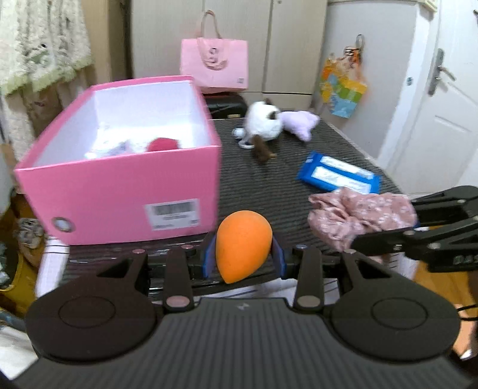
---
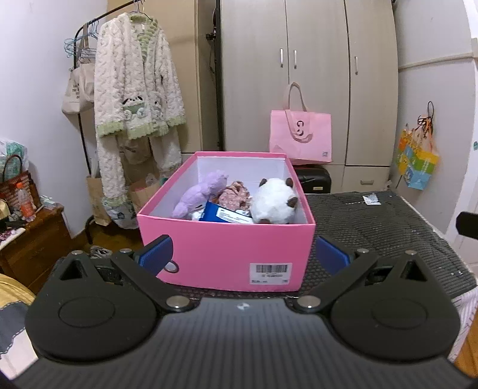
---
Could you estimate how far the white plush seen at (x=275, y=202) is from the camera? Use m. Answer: 0.326 m
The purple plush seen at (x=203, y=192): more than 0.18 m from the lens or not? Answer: Yes
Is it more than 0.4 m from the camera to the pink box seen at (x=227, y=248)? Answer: No
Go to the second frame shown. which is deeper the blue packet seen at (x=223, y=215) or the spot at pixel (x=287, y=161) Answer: The spot at pixel (x=287, y=161)
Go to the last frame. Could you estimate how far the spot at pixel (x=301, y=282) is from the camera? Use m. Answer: 0.284 m
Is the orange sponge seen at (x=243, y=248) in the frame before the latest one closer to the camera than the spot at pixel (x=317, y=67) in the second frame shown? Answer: Yes
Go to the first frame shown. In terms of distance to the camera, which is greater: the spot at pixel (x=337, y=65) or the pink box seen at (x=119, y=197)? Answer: The spot at pixel (x=337, y=65)
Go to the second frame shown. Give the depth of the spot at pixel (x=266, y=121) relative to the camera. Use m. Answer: 1.162 m
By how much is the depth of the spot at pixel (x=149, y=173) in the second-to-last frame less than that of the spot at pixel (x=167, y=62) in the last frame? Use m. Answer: 0.861 m
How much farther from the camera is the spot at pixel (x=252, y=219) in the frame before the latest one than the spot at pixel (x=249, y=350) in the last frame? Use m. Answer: 0.107 m
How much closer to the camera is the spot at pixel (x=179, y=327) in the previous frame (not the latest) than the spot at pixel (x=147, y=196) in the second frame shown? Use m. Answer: 1.065 m
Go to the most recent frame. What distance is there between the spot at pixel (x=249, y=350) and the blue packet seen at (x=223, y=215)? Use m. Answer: 0.304 m
